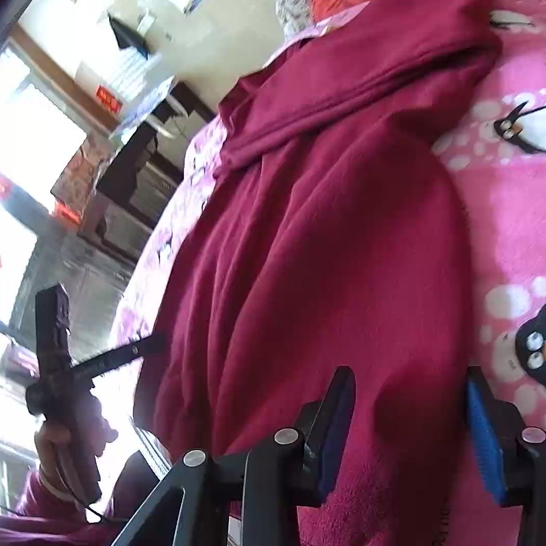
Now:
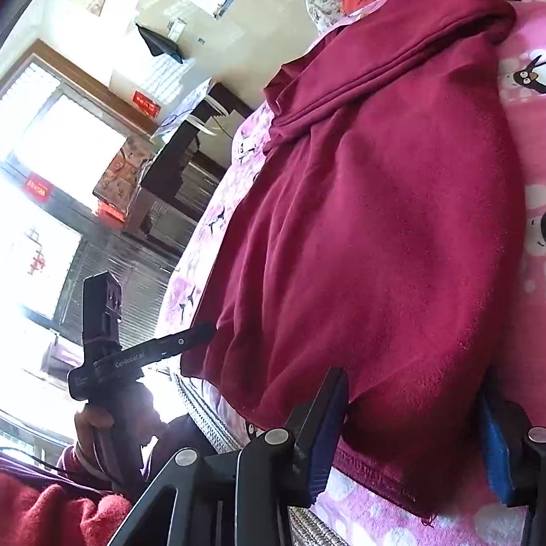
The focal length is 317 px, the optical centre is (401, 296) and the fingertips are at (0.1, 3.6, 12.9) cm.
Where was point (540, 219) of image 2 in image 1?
[515, 334]
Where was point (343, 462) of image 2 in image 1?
out of view
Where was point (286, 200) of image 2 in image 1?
[233, 241]
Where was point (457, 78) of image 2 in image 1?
[425, 121]
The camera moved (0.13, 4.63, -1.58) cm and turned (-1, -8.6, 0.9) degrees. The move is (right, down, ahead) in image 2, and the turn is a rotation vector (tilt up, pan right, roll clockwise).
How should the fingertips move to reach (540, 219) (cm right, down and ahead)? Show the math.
In image 1: (515, 334)
Lens distortion: too large to triangulate
Depth by eye ≈ 12.8 cm
Right of the camera ≈ 6.2 cm
Down from the camera ≈ -3.4 cm
From the fingertips = (right, down, depth) - fingertips = (6.2, -3.4, 12.8) - (0.1, 3.6, 12.9) = (6.1, -7.0, -0.1) cm
Between the fingers? no
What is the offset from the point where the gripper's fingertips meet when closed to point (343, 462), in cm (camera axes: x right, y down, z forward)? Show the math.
In image 1: out of view, so can't triangulate
Depth by eye ≈ 11.9 cm
Right of the camera ≈ -2.4 cm
Down from the camera ≈ 7.0 cm
From the fingertips = (right, down, depth) - fingertips = (-2.4, 7.0, 11.9) - (0.1, 3.6, 12.9) = (-2.5, 3.4, -1.0) cm
Between the fingers? no
